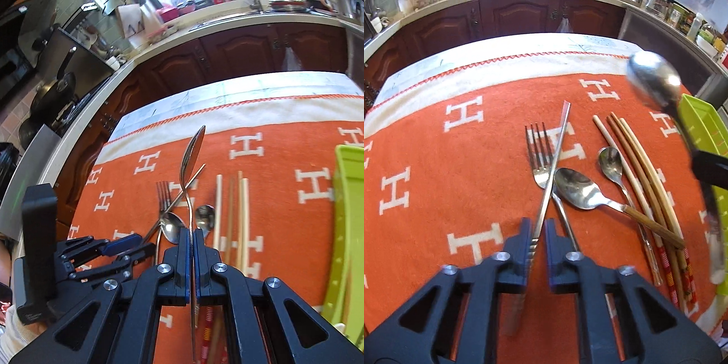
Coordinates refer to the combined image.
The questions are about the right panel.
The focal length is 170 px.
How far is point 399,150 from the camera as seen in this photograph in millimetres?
138

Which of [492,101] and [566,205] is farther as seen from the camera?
[492,101]

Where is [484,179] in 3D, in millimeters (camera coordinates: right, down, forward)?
(-51, -2, 136)

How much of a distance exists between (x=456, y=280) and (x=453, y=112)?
0.169 m

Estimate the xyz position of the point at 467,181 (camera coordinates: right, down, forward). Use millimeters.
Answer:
(-66, 0, 134)

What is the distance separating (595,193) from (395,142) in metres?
0.222

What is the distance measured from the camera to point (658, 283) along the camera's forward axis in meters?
0.110

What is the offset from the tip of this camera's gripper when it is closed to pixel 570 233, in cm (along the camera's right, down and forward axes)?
(2.4, 0.7, -0.8)

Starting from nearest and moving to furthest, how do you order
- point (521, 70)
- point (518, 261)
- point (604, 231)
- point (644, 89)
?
point (518, 261), point (644, 89), point (604, 231), point (521, 70)

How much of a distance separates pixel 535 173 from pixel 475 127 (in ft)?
0.254

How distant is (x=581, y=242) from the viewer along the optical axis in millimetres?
124

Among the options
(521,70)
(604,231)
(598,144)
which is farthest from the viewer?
(521,70)

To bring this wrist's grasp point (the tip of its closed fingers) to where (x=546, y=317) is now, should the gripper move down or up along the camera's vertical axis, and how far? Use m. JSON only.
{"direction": "down", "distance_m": 0.071}

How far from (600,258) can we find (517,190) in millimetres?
85

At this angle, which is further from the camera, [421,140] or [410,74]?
[410,74]

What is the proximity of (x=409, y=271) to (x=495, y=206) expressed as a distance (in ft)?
0.332

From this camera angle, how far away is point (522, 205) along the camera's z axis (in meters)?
0.131

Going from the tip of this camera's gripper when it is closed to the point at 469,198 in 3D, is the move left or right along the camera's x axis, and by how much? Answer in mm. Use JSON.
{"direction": "left", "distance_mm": 55}

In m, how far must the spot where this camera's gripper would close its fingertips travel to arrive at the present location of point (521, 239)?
0.036

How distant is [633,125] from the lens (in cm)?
17.5

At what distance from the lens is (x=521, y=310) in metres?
0.101

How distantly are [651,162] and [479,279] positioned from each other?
18.2 centimetres

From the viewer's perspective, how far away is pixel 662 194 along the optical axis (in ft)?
0.461

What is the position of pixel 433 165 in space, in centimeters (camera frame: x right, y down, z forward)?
(-10.5, -1.5, 13.6)

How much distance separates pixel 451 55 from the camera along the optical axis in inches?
8.65

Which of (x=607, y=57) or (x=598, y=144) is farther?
(x=607, y=57)

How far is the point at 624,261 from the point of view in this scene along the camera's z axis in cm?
12.0
